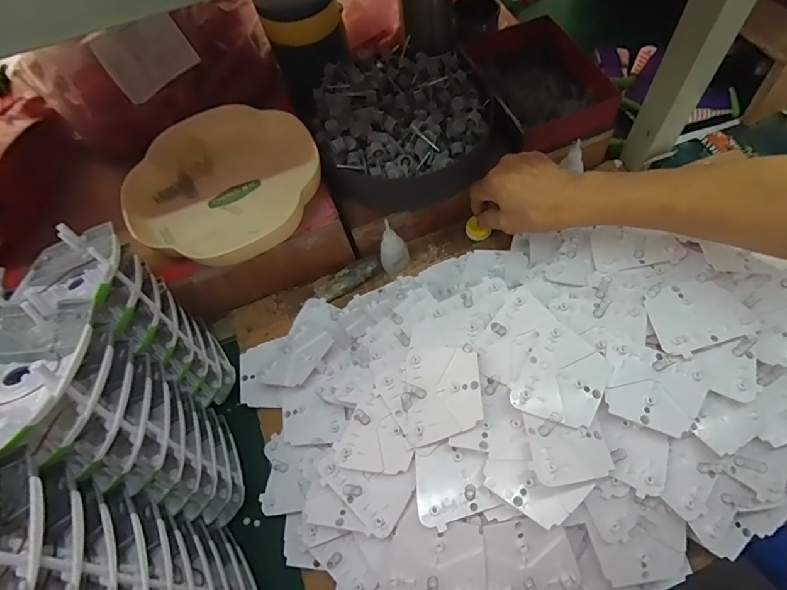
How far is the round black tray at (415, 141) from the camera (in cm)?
51.2
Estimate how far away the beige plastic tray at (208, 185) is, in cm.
46.8
